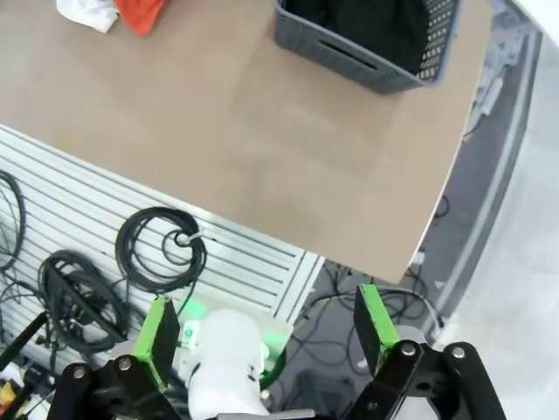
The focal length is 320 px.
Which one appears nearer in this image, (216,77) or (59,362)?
(216,77)

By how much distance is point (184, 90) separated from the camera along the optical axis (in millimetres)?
416

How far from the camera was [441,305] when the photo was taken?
5.104 ft

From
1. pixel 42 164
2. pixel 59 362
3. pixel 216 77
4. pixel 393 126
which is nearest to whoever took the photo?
pixel 216 77

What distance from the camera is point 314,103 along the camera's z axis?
1.441 ft

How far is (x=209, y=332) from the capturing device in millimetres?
552

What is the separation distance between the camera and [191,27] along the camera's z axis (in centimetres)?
39.9

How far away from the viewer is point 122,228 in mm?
568

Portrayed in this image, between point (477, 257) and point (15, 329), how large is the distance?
1.970 m

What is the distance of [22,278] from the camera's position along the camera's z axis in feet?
1.857

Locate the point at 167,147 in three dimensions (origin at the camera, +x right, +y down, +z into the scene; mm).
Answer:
(-160, -101, 428)

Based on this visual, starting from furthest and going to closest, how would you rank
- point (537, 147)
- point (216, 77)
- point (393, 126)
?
point (537, 147) > point (393, 126) > point (216, 77)

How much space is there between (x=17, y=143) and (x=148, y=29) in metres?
0.426

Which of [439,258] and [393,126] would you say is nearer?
[393,126]

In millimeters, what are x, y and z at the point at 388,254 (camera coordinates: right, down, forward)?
(175, 58, 494)

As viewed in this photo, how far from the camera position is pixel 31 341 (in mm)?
591

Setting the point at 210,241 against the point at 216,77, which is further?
the point at 210,241

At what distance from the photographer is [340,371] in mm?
1584

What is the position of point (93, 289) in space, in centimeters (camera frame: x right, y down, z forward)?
(-37.9, 14.5, 56.4)

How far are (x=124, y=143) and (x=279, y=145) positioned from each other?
22.7cm

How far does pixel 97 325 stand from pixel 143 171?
403mm

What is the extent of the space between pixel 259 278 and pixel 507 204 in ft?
4.879

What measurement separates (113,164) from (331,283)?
1.226 meters
